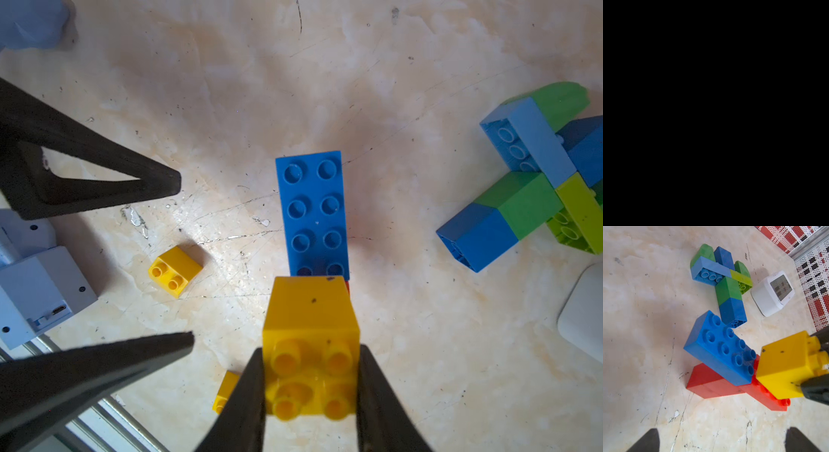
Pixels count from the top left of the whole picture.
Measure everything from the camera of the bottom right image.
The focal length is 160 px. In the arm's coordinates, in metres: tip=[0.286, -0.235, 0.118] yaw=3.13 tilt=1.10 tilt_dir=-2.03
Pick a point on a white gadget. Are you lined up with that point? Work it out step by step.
White gadget: pixel (774, 291)
Spot straight below the gripper: (658, 434)
Offset right in the image ≈ 0.189 m
Offset up in the image ≈ 0.262 m
Image right, in the arm's axes = (cos(yaw), sin(yaw)) = (cos(3.13), sin(3.13)) = (-1.000, 0.012)
Image up, in the arm's axes = (-sin(yaw), cos(yaw)) = (-0.012, -1.000)
Move = offset right × image right + offset up × image up = 0.189 × (-1.000, 0.012) + 0.262 × (-0.012, -1.000) = (-0.192, -0.260) m
Target = tip + move = (0.286, -0.235) + (-0.192, -0.260) = (0.094, -0.495) m
Length of the move = √((-0.192)² + (-0.260)²) = 0.323 m
Lined up (within 0.02 m)? 0.323 ≥ 0.02, so no
